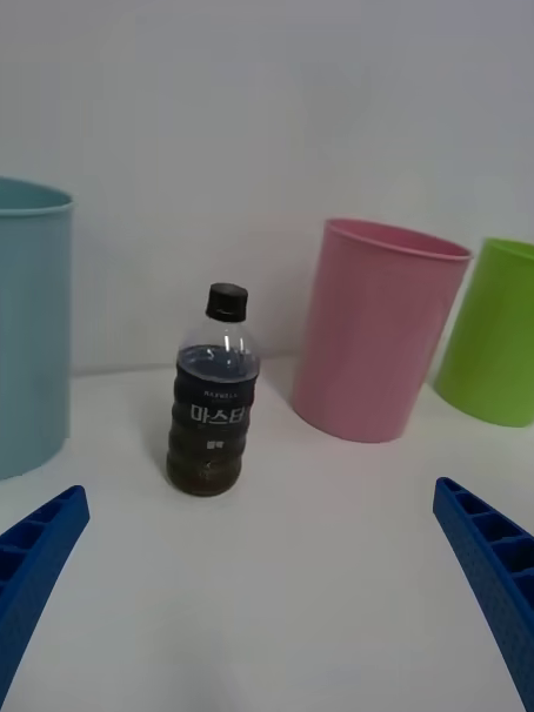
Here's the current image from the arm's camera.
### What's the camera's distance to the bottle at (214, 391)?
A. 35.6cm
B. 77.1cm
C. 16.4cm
A

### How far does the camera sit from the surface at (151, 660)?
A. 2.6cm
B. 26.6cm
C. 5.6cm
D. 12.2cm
B

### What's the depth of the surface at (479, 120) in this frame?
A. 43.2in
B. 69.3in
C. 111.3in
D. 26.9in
D

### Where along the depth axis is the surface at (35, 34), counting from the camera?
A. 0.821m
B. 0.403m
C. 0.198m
B

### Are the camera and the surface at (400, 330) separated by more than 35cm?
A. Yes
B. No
A

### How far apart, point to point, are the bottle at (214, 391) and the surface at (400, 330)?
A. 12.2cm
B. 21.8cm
B

